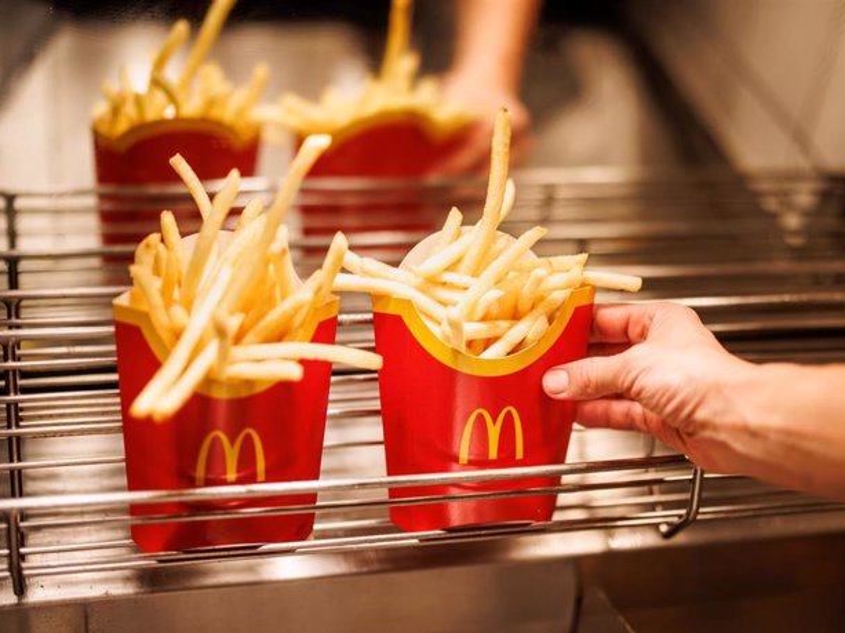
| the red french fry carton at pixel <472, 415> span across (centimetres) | 9.6 |
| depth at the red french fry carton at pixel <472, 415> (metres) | 0.749 |
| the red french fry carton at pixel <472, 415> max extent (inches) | 5.3 |
